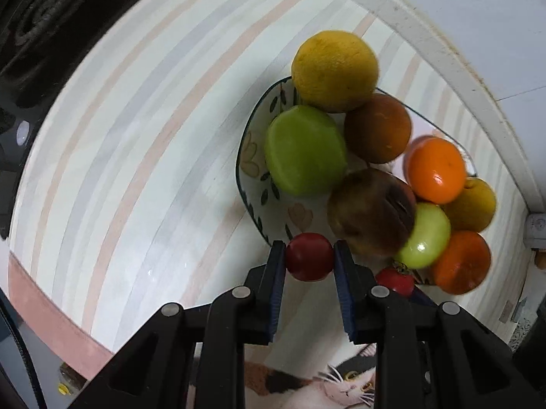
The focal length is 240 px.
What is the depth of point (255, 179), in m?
0.162
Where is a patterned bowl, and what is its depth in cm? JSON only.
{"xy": [279, 214], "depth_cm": 17.2}
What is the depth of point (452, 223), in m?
0.205
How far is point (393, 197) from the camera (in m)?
0.140
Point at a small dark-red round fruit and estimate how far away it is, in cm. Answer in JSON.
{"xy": [309, 254], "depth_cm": 11.4}
